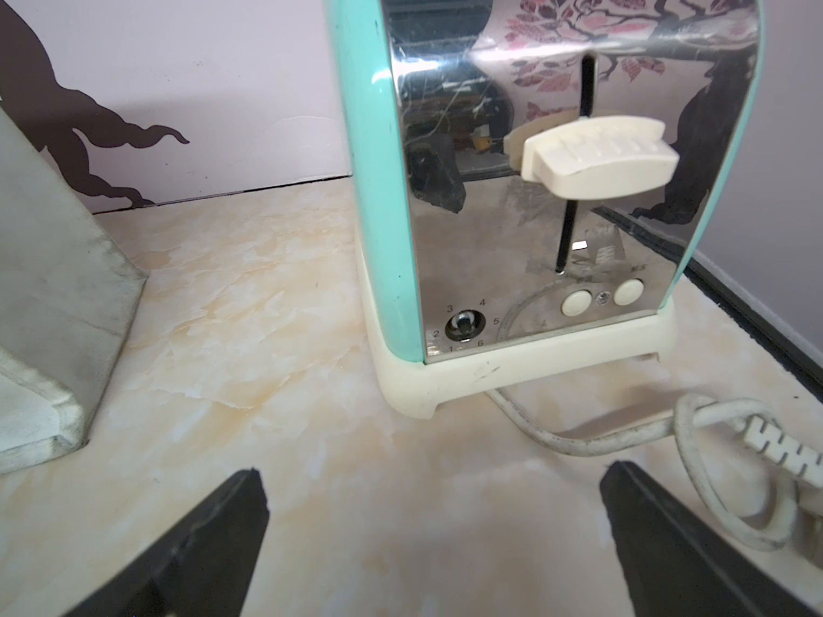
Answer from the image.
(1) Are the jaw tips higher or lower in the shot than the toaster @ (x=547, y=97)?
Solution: lower
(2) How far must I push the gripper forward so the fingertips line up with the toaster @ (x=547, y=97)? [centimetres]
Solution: 8.2
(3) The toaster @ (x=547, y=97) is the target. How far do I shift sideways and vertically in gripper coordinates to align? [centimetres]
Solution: right by 3.9 / up by 8.5
